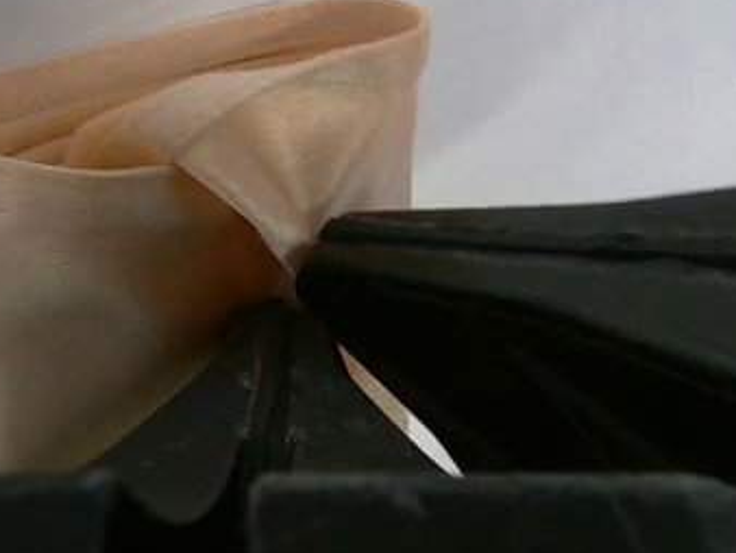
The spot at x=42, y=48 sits 11.9 cm from the camera.
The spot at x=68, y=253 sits 11.6 cm from the camera.
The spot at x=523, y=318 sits 9.8 cm from the camera.
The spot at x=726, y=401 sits 8.0 cm from the camera.
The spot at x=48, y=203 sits 11.2 cm from the camera.
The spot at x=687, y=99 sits 25.3 cm from the camera.
